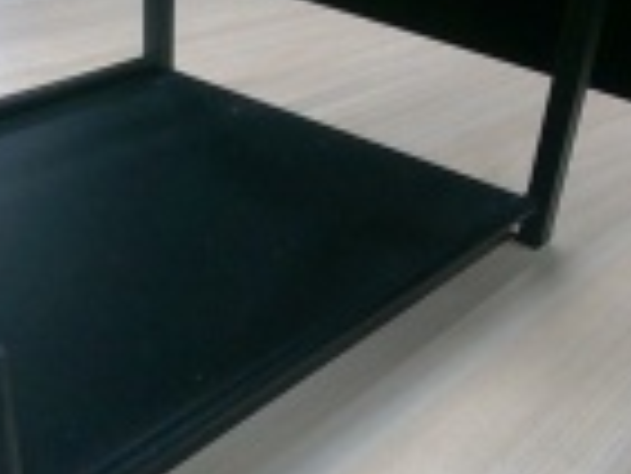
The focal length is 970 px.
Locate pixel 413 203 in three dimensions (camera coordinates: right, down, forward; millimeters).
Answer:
(34, -11, 330)

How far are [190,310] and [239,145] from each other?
115 millimetres

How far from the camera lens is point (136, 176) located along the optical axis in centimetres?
33.4

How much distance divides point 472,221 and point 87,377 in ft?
0.445

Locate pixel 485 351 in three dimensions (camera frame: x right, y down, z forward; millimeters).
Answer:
(47, 32, 264)

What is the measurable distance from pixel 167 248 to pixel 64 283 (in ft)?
0.112

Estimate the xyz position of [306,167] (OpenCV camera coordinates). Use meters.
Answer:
(-0.002, -0.024, 0.353)

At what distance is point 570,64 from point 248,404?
147 millimetres

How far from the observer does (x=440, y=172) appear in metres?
0.355

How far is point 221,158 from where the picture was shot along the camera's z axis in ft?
1.168

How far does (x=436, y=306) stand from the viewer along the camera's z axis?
28.3 centimetres

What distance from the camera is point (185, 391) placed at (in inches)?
9.13

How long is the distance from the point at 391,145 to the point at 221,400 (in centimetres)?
20.1

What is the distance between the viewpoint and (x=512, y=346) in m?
0.268

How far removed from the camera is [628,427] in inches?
9.34

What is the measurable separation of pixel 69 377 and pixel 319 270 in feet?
0.277

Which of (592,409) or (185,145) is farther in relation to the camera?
(185,145)

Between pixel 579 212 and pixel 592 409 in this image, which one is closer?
pixel 592 409

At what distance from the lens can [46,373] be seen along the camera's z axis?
23.4cm

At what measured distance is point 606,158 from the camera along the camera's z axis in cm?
40.5
